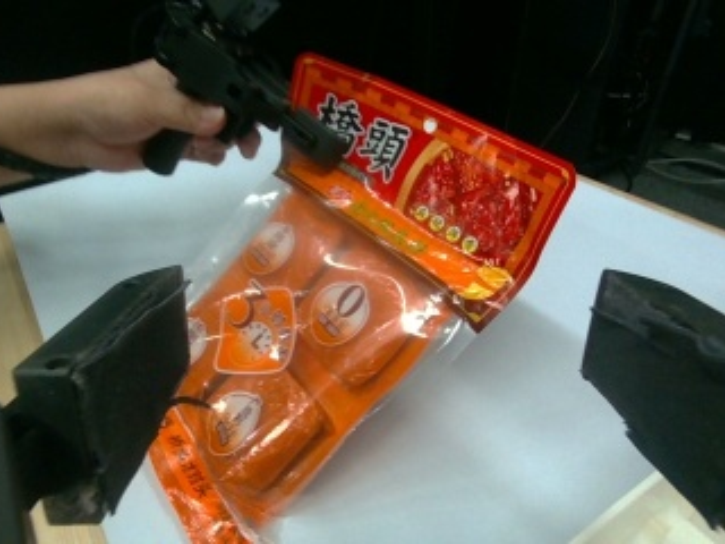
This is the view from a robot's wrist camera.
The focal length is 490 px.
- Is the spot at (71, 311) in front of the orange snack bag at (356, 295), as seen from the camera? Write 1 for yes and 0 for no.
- 0
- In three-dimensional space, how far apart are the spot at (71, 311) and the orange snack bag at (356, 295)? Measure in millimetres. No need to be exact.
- 243 millimetres.
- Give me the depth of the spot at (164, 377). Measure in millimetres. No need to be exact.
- 83 millimetres.
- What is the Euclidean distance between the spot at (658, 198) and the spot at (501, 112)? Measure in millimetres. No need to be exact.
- 637 millimetres.
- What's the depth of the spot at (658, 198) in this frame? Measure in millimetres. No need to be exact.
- 1693 millimetres.
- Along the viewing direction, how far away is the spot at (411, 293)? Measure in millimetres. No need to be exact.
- 264 millimetres.
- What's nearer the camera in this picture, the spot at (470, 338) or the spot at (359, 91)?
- The spot at (359, 91).
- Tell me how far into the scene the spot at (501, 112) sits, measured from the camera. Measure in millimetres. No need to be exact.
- 1523 millimetres.
